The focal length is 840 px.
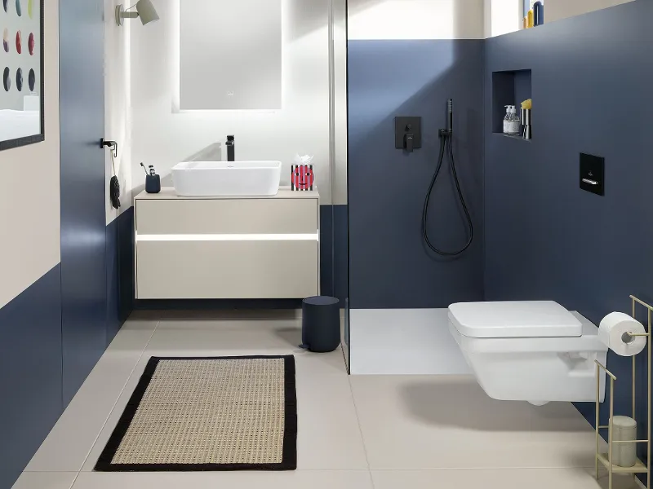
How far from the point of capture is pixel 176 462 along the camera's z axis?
304 cm

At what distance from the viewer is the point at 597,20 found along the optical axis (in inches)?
125

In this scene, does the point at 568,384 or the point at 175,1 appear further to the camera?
the point at 175,1

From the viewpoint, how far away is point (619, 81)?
2977 mm

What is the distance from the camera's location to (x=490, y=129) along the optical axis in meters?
4.99

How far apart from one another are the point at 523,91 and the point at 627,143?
175 cm

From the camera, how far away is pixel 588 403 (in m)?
3.41

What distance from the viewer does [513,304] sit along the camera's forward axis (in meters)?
3.44

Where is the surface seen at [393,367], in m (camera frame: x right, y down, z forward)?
(0.33, 0.61, 4.18)

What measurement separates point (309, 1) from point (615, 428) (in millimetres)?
3302

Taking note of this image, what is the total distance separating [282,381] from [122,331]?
132cm

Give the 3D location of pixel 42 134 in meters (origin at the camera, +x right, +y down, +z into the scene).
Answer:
(-1.04, -0.40, 3.10)

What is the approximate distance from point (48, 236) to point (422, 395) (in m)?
1.73

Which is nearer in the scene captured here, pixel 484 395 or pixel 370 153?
pixel 484 395

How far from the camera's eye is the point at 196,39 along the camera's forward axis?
5094 millimetres

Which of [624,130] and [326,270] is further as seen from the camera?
[326,270]

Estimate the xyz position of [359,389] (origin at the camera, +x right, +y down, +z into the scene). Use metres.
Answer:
(0.15, 0.66, 3.85)

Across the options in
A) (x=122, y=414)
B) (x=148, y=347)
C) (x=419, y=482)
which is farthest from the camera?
(x=148, y=347)

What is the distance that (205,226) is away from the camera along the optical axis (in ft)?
15.8

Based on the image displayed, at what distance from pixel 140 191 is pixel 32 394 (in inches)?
90.7

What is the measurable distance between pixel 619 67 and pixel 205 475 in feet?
6.70

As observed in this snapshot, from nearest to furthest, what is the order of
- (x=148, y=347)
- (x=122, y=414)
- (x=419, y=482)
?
(x=419, y=482) < (x=122, y=414) < (x=148, y=347)

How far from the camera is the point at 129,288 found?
5090mm
